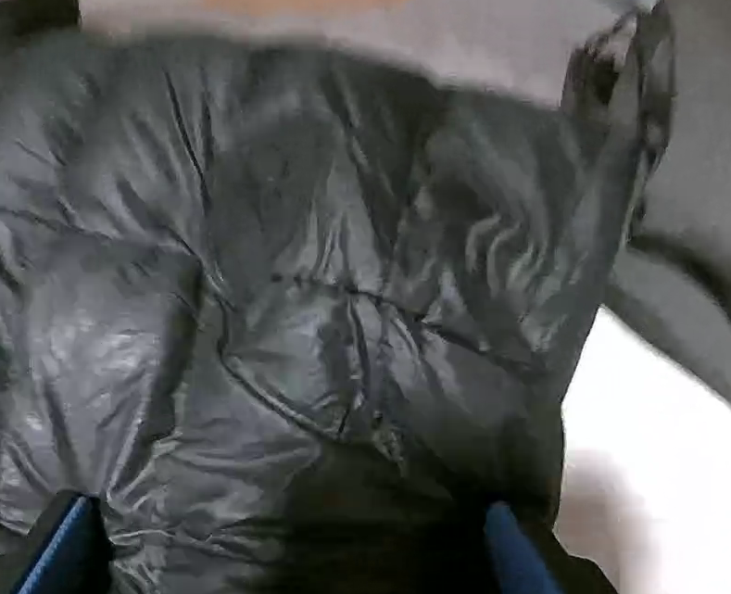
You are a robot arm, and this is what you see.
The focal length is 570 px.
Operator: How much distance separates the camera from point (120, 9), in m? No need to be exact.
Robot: around 0.28 m
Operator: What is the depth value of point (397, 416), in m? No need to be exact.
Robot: around 0.11 m
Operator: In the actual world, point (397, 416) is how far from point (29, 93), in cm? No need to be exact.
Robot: around 13 cm
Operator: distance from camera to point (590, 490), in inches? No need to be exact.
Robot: around 6 in
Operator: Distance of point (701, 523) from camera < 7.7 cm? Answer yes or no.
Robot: no
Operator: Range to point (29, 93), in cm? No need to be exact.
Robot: around 13 cm
